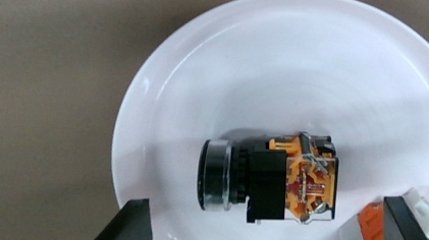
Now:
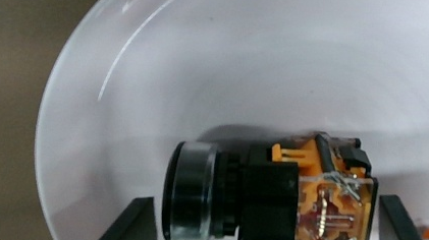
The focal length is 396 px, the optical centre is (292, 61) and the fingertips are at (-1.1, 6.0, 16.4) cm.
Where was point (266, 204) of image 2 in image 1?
[265, 177]
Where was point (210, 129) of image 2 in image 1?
[227, 132]
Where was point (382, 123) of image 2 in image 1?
[345, 124]
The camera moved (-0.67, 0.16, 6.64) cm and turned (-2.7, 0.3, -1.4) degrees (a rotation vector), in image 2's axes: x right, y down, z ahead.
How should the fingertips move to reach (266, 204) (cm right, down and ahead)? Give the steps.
In image 1: (265, 177)
Lens distortion: small
With the camera's turn undone = (265, 177) rotated by (2.7, -0.3, 1.4) degrees = (261, 156)
Shift in y = 156 - 204 = -48 px
Pixels from centre = 156 - 61 = 95 px
Depth = (focal length * move down - pixels from centre * move ahead) / shift = (396 * 0.16 - 95 * 6.64) / (-48) = (63.36 - 630.8) / (-48) = -567.44 / (-48) = 11.8 cm
Right of the camera = (x - centre x) * depth / focal length = (266 - 292) * 11.8 / 396 = -0.8 cm
Down from the camera = (y - centre y) * depth / focal length = (204 - 61) * 11.8 / 396 = 4.3 cm
From the fingertips = (right, down, depth) - fingertips = (-0.8, 4.3, 11.8) - (-1.1, 6.0, 16.4) = (0.3, -1.7, -4.6) cm
Between the fingers? no
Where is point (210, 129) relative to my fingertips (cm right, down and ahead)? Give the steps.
In image 1: (227, 132)
Lens distortion: small
With the camera's turn undone = (227, 132) rotated by (2.7, -0.3, 1.4) degrees = (224, 111)
Shift in y = 111 - 129 = -18 px
Pixels from centre = 111 - 61 = 50 px
Depth = (focal length * move down - pixels from centre * move ahead) / shift = (396 * 0.16 - 50 * 6.64) / (-18) = (63.36 - 332) / (-18) = -268.64 / (-18) = 14.9 cm
Right of the camera = (x - centre x) * depth / focal length = (210 - 292) * 14.9 / 396 = -3.1 cm
Down from the camera = (y - centre y) * depth / focal length = (129 - 61) * 14.9 / 396 = 2.6 cm
From the fingertips = (right, down, depth) - fingertips = (-3.1, 2.6, 14.9) - (-1.1, 6.0, 16.4) = (-2.0, -3.4, -1.5) cm
Between the fingers? no
